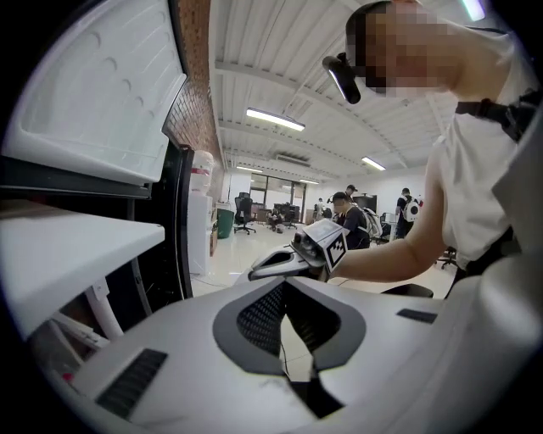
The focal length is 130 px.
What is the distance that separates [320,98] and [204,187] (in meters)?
2.396

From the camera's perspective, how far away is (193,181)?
3.543 feet

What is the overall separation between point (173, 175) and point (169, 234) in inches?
11.36

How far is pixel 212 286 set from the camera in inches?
41.17

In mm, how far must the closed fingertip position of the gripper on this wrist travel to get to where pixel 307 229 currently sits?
171

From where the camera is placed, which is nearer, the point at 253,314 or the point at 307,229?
the point at 253,314

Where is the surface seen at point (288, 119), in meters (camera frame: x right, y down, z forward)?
(0.173, -1.836, 2.161)

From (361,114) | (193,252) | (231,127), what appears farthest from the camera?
(231,127)

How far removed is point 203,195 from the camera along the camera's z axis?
1.144 m

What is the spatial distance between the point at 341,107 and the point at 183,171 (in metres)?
2.917

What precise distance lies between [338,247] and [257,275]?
162mm

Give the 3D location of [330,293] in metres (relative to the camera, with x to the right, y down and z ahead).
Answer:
(0.033, 0.051, 0.072)

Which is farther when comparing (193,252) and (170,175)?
(193,252)

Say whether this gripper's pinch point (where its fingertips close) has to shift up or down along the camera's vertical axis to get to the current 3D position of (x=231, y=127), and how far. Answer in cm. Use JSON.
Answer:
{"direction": "up", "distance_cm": 216.5}

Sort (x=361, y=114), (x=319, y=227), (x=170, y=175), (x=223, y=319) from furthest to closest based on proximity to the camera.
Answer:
(x=361, y=114) → (x=170, y=175) → (x=319, y=227) → (x=223, y=319)

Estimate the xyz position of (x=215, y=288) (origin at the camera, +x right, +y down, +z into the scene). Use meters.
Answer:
(-0.593, 0.692, 1.021)

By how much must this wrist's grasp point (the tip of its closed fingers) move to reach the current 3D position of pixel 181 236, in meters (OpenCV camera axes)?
(-0.504, 0.062, 0.444)

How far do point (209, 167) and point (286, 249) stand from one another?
4.155ft

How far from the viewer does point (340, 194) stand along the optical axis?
5.480 feet

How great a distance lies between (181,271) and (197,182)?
866 mm

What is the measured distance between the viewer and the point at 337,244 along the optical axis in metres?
0.232

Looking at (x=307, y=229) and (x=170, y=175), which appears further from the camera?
(x=170, y=175)

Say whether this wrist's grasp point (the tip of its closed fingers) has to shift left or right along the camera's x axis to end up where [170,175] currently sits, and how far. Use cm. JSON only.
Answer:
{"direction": "left", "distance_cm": 52.7}

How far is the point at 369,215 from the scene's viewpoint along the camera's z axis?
1.503 meters

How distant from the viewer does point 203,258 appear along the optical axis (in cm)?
115.2

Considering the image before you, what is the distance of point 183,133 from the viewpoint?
1014 mm

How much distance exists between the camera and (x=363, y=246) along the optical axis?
1.456m
